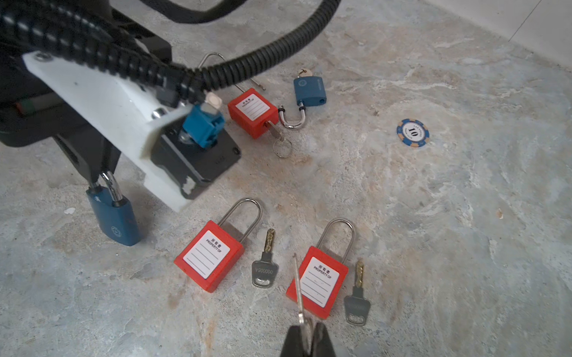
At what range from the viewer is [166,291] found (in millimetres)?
222

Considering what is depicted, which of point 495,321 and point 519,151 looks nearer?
point 495,321

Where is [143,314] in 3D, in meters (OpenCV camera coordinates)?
(-0.120, 0.109, 0.213)

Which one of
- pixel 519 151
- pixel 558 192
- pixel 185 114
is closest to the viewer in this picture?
pixel 185 114

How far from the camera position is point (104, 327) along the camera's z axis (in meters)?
0.209

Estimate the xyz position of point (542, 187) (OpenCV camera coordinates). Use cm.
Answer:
(30.2, 1.1, 27.8)

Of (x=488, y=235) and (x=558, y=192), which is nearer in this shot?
(x=488, y=235)

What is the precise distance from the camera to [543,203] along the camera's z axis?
26.8cm

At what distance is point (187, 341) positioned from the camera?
204 mm

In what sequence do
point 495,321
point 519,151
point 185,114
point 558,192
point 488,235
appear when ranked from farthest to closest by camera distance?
point 519,151 → point 558,192 → point 488,235 → point 495,321 → point 185,114

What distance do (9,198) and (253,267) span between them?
25.1 centimetres

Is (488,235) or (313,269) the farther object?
(488,235)

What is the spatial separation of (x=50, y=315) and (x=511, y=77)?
0.604 m

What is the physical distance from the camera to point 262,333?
207 millimetres

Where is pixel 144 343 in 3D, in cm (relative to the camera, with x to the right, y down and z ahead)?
(-11.5, 12.6, 20.3)

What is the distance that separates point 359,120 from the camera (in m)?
0.319

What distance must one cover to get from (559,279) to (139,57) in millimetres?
378

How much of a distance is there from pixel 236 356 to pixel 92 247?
163mm

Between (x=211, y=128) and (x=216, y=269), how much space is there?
5.24 inches

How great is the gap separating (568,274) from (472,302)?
4.46 inches

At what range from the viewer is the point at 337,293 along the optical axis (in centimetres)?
20.3

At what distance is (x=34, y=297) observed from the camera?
0.220 meters

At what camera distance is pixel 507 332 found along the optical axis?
20.7 centimetres
